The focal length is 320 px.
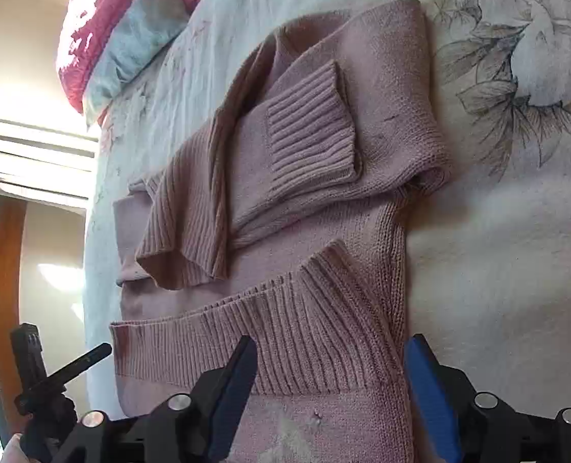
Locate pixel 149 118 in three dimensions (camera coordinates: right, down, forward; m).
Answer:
(-0.277, -0.229, 0.556)

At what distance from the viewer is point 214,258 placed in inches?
11.37

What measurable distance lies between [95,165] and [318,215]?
711mm

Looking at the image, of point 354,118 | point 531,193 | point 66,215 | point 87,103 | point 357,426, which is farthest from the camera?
point 66,215

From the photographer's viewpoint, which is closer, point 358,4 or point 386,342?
point 386,342

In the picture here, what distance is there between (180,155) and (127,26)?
532mm

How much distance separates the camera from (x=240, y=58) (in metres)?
0.354

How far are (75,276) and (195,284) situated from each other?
1.214 meters

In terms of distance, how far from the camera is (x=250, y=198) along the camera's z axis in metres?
0.269

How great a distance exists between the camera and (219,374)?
92 millimetres

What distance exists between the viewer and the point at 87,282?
596 millimetres

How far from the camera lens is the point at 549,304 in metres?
0.118

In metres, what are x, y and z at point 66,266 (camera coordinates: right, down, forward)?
(-1.000, 0.130, 1.151)

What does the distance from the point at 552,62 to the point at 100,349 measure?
57.0 centimetres

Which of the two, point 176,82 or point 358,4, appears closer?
point 358,4

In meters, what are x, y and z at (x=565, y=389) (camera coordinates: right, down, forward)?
(0.152, 0.085, 0.102)

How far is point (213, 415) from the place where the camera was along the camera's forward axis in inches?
2.89

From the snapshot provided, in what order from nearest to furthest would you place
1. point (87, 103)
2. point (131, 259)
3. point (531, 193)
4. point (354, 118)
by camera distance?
point (531, 193) → point (354, 118) → point (131, 259) → point (87, 103)

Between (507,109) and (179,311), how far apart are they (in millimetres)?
384

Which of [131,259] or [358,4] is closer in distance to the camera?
[358,4]

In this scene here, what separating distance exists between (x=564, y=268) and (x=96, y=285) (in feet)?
2.297

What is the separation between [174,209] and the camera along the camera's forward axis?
327 millimetres

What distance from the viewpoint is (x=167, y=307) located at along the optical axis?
38.3 centimetres
